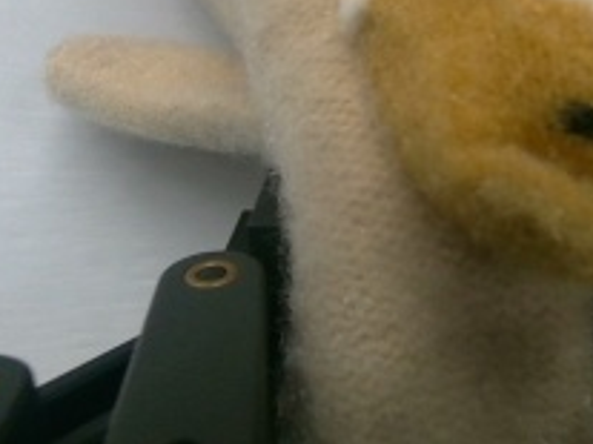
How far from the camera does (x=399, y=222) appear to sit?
7.0 cm

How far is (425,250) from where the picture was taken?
69 mm

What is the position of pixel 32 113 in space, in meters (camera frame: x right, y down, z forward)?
(-0.052, -0.022, 0.133)

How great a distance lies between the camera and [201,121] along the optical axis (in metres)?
0.101

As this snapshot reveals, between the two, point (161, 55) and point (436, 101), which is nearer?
point (436, 101)

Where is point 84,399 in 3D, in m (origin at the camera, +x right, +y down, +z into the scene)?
(-0.022, 0.019, 0.072)

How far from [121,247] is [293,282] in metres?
0.058

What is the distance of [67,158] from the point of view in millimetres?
130

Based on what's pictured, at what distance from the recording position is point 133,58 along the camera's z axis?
0.108m

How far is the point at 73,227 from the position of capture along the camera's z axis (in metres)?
0.126

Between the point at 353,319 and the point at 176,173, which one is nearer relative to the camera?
the point at 353,319

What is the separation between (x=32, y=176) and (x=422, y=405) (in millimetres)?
94

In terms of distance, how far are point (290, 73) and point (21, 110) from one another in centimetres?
7.6

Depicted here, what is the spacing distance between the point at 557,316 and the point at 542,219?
0.013 meters

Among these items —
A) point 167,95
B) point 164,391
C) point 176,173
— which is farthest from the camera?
point 176,173

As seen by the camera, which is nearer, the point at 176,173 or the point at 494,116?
the point at 494,116

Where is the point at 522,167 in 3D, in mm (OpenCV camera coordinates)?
(24, -6, 62)

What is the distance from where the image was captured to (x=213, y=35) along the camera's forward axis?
13.6cm

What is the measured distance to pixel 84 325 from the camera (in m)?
0.121

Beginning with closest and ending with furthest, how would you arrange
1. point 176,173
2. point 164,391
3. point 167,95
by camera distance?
point 164,391
point 167,95
point 176,173

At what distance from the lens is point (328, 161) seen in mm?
75

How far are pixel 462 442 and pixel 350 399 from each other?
0.013 meters

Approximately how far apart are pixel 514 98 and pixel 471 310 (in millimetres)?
24
